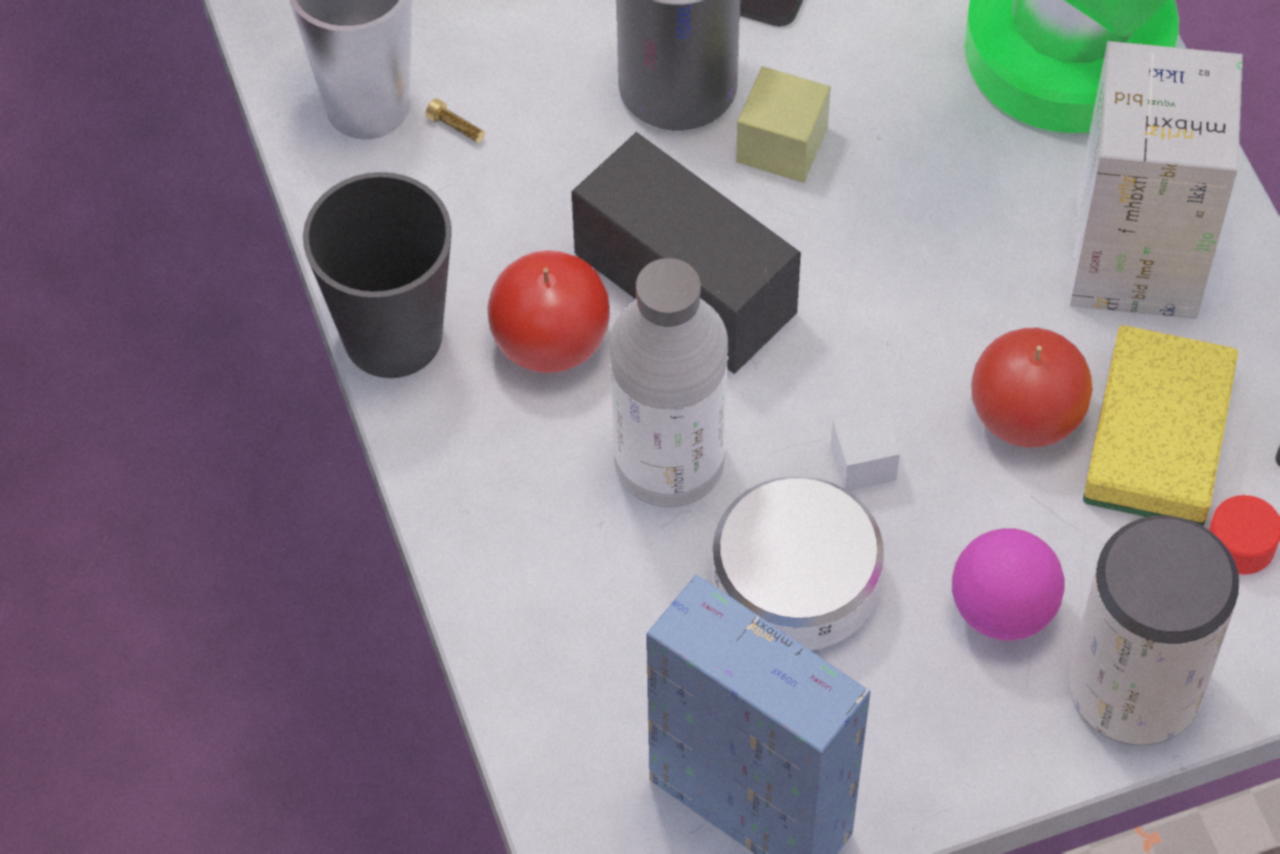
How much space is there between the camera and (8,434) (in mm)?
2340

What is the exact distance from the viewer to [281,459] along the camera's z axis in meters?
2.327

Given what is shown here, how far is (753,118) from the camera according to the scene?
1663 millimetres

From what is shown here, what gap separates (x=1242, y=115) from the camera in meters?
2.473

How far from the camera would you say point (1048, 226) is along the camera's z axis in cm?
167.4

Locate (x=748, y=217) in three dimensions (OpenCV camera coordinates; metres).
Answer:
(0.056, -0.108, 1.606)

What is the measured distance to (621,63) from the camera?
1683mm

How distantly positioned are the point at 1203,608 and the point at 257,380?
1091 millimetres

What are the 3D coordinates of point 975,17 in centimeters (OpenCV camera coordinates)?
(18.3, -22.3, 170.1)

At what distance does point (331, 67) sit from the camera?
1.643 meters

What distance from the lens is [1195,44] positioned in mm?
2508

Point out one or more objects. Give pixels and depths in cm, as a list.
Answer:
- can [801, 558]: 153.7 cm
- cube [783, 124]: 166.1 cm

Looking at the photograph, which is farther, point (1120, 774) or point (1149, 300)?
point (1149, 300)

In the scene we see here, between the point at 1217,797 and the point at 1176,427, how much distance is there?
2.191 ft

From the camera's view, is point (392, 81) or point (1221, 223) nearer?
point (1221, 223)

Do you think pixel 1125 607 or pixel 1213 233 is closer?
pixel 1125 607

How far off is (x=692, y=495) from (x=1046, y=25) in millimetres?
324

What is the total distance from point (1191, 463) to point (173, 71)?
117.9cm
